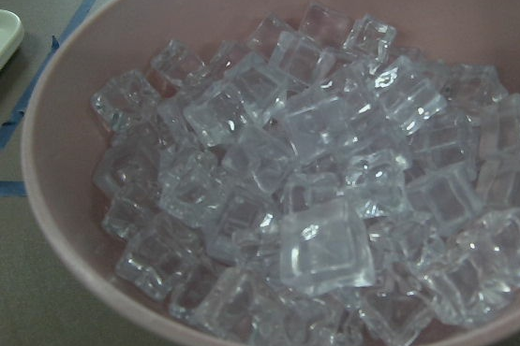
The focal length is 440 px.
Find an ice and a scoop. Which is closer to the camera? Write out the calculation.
Ice: pixel (325, 253), depth ≈ 14.0 cm
Scoop: pixel (11, 27), depth ≈ 32.9 cm
Depths: 14.0 < 32.9
Answer: ice
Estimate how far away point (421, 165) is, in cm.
18.4
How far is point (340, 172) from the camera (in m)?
0.174
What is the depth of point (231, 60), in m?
0.223
